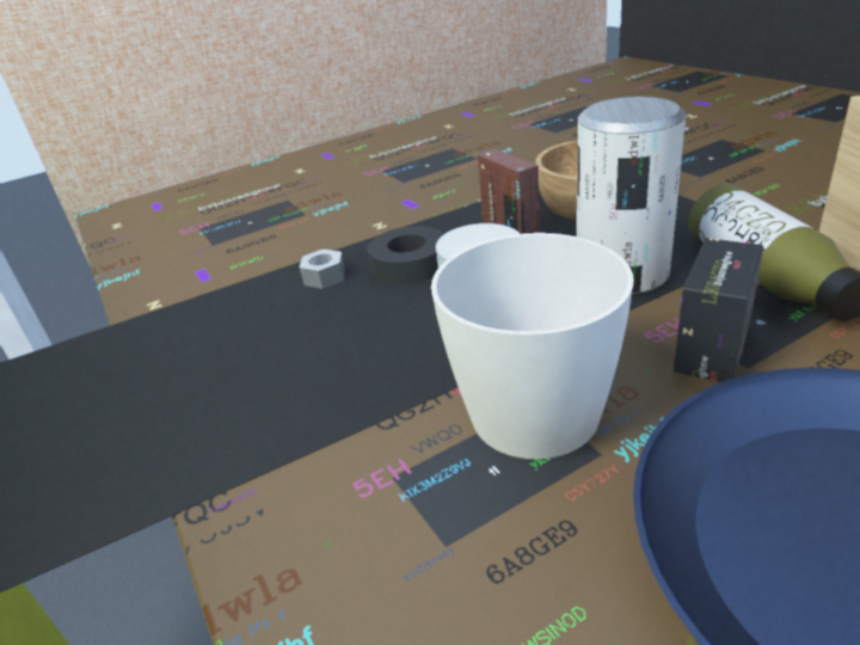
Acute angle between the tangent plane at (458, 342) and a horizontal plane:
85 degrees
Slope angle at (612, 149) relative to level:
90 degrees
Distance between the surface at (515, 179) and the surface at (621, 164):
9 centimetres
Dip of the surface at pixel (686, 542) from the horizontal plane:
25 degrees
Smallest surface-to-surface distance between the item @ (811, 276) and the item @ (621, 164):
3 centimetres
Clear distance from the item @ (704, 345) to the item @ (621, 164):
4 centimetres
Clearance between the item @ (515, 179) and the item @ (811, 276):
11 centimetres
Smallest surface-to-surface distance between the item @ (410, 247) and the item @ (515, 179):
4 centimetres
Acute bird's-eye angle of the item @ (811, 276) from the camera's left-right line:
77 degrees
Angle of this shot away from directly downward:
57 degrees
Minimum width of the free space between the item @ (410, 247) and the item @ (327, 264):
2 centimetres
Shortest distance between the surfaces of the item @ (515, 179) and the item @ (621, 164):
4 centimetres
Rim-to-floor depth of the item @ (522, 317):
8 centimetres
